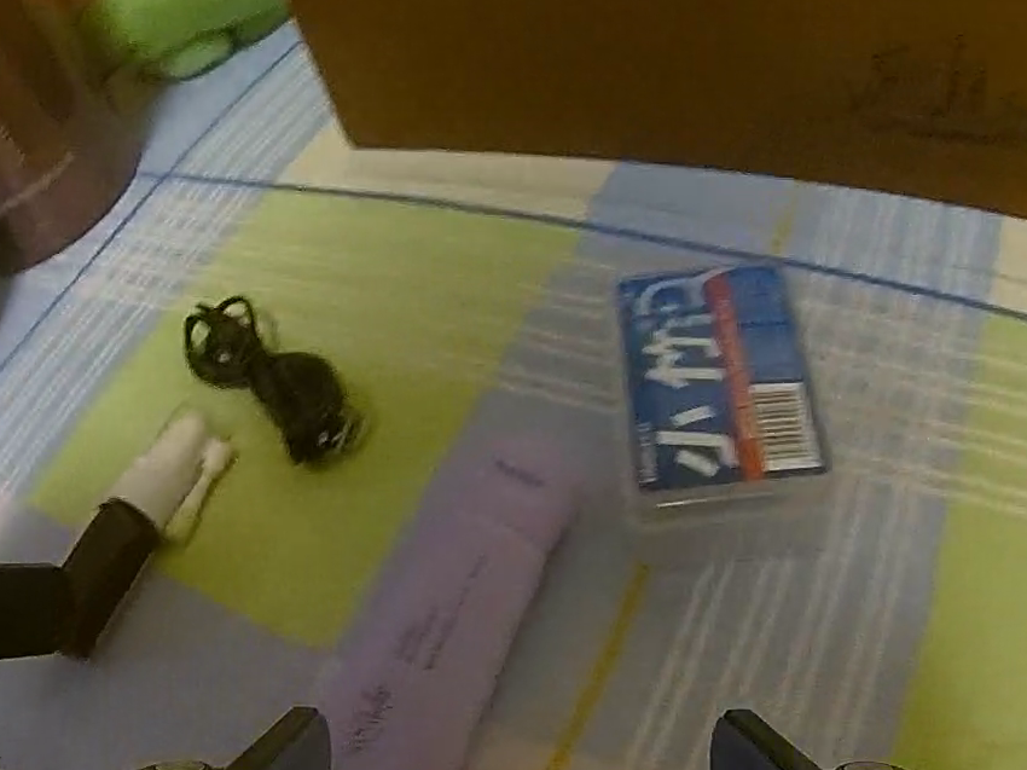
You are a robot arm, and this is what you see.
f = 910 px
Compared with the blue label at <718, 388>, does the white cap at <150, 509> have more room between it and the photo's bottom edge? No
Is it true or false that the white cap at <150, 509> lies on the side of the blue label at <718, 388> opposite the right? True
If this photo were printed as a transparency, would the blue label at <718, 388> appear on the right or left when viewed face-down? Left
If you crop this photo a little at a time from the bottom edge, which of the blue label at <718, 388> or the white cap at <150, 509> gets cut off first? The white cap
